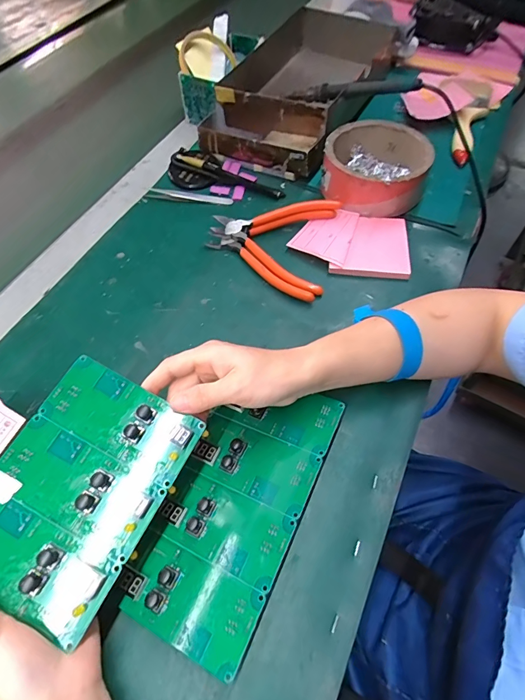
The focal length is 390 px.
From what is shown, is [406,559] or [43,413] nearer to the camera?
[43,413]

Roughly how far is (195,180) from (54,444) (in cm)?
37.2

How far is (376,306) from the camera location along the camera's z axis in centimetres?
40.2

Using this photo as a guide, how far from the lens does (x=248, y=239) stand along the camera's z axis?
0.430 m

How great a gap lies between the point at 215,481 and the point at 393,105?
0.588 metres

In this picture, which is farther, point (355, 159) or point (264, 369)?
point (355, 159)

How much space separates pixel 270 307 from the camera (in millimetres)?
402

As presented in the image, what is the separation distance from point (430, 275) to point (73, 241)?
41.0 centimetres

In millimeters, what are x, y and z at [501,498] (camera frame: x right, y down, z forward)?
(272, 169, 445)

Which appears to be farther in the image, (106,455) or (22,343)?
(22,343)

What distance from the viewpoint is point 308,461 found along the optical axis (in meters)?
0.301

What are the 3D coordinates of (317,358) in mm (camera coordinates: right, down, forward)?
(40, 6, 286)

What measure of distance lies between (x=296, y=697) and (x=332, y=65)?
2.618 feet

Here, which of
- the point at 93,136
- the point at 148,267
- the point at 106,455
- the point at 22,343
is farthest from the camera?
the point at 93,136

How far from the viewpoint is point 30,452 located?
25.9cm

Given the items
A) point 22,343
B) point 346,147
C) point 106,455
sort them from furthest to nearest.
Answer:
point 346,147
point 22,343
point 106,455

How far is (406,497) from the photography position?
0.470 m

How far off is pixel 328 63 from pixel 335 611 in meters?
0.761

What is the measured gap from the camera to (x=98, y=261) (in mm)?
439

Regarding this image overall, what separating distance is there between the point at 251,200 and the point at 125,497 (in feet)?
1.224

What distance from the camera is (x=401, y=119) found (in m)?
0.573

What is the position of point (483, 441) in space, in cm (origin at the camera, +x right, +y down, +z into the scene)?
(59.2, 24.5, 104.5)

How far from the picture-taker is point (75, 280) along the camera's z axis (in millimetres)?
422
